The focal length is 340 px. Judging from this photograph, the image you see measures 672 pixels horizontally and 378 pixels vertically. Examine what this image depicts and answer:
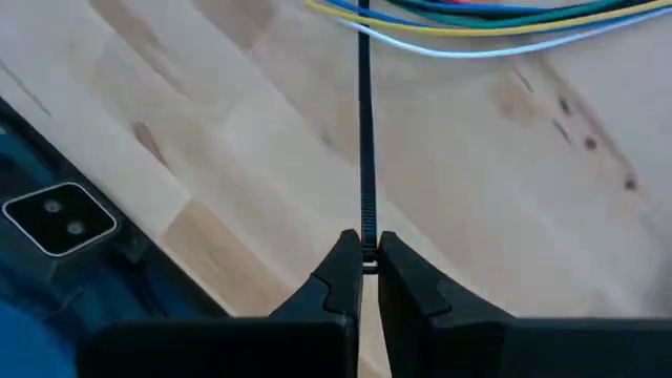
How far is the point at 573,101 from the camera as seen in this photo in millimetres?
150

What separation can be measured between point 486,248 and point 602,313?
0.068 m

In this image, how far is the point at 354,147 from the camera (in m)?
0.179

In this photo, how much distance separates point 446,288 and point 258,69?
0.498 feet

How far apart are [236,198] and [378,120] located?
0.097 meters

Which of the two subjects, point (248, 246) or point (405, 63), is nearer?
point (405, 63)

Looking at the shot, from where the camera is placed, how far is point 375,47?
0.162 m

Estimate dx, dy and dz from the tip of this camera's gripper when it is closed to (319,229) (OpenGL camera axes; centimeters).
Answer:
(-2.1, -0.4, -8.9)

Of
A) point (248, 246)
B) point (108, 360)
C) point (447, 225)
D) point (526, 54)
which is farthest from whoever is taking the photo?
point (248, 246)

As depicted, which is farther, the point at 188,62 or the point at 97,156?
the point at 97,156

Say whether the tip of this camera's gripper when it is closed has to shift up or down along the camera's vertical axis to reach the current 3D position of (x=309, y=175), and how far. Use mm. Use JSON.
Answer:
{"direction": "up", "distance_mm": 27}

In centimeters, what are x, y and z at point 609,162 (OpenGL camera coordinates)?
(12.4, 1.3, -15.4)

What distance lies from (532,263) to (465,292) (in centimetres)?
13.4

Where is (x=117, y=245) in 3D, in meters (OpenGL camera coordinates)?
(-0.147, -0.036, -0.225)

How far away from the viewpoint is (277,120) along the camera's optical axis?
0.184 m

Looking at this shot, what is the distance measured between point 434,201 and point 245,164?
4.24 inches

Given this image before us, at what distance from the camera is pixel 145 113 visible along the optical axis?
203mm

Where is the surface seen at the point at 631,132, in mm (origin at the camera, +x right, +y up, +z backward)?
(130, 25, -148)

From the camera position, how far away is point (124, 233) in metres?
0.226

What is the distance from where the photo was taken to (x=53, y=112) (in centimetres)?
21.8

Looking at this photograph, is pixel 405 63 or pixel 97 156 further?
pixel 97 156

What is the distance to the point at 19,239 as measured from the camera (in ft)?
0.605

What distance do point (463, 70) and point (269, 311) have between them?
0.603ft

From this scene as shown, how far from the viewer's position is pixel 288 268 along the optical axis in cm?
21.2

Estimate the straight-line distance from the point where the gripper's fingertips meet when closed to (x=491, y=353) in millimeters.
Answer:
71

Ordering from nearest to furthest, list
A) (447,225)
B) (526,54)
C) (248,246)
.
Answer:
1. (526,54)
2. (447,225)
3. (248,246)

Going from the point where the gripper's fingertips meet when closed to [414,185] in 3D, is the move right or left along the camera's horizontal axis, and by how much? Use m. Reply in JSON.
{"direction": "right", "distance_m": 0.030}
